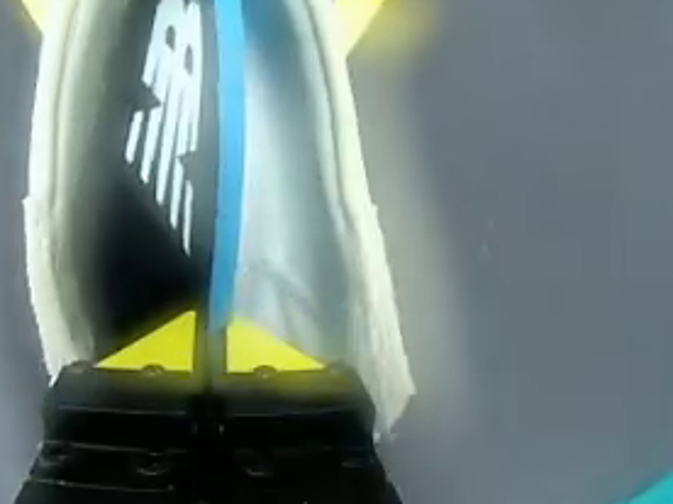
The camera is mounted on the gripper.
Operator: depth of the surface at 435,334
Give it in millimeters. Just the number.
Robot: 215
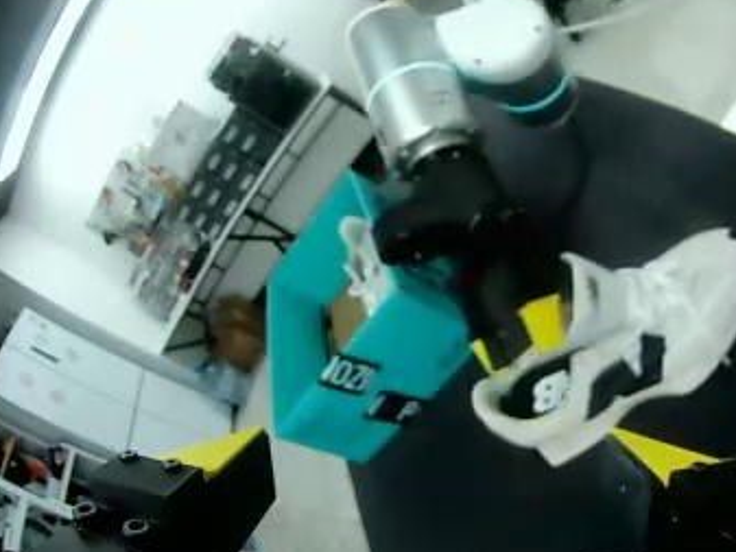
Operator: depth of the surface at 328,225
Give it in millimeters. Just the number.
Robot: 884
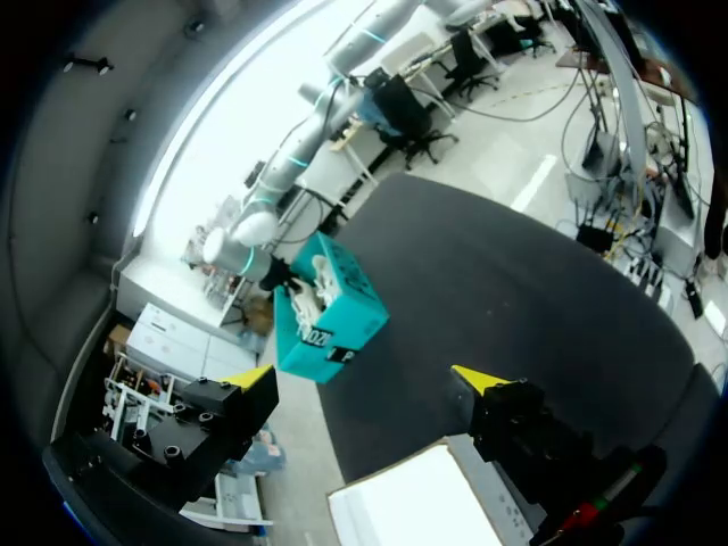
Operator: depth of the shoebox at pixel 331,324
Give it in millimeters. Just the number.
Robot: 537
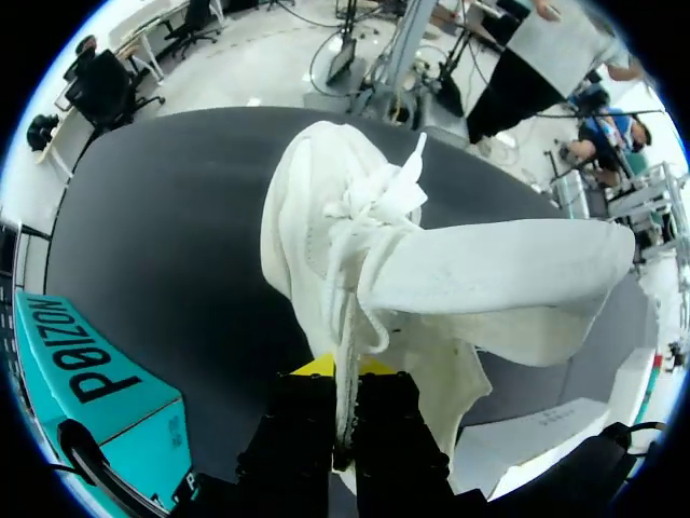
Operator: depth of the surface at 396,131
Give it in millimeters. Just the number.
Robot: 259
